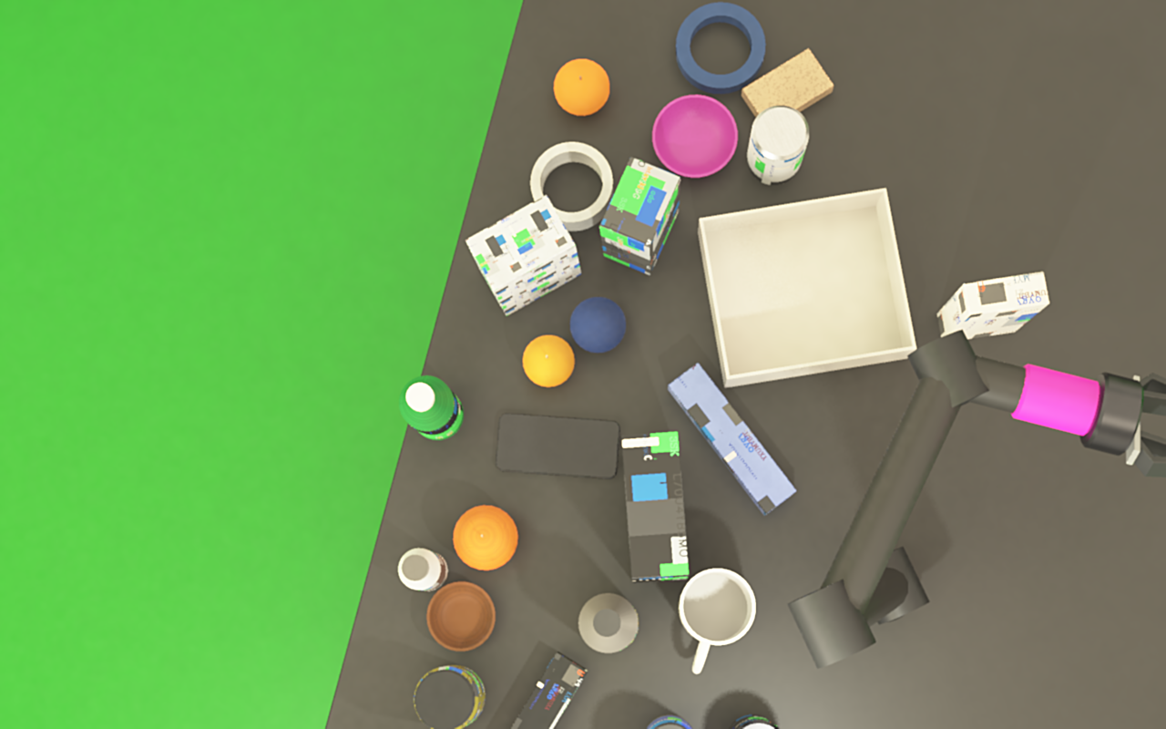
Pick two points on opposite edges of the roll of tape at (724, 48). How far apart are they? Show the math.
True span ~ 10.8 cm
Edges: (676, 48), (764, 48)
Apparent span = 764 - 676 = 88 px
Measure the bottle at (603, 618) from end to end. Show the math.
True span ~ 6.5 cm
Edges: (587, 602), (629, 644)
Apparent span = sqrt((629 - 587)**2 + (644 - 602)**2) = 59 px
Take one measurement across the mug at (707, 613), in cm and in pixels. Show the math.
True span ~ 8.4 cm
Edges: (685, 587), (732, 641)
Apparent span = sqrt((732 - 685)**2 + (641 - 587)**2) = 72 px
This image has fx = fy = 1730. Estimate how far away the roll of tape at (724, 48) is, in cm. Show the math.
Distance from the camera = focal length * true span / apparent span = 1730 * 10.8 / 88 = 212.3 cm
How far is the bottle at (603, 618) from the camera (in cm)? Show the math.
Distance from the camera = focal length * true span / apparent span = 1730 * 6.5 / 59 = 190.6 cm
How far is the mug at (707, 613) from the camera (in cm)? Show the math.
Distance from the camera = focal length * true span / apparent span = 1730 * 8.4 / 72 = 201.8 cm
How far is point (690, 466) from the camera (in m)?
2.062
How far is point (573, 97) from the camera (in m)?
2.079
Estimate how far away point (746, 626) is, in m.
1.924
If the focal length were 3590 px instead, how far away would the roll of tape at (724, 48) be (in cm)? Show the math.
Distance from the camera = focal length * true span / apparent span = 3590 * 10.8 / 88 = 440.6 cm
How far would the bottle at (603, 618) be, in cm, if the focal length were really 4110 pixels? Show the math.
Distance from the camera = focal length * true span / apparent span = 4110 * 6.5 / 59 = 452.8 cm
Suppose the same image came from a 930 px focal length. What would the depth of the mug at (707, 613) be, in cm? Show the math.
Distance from the camera = focal length * true span / apparent span = 930 * 8.4 / 72 = 108.5 cm
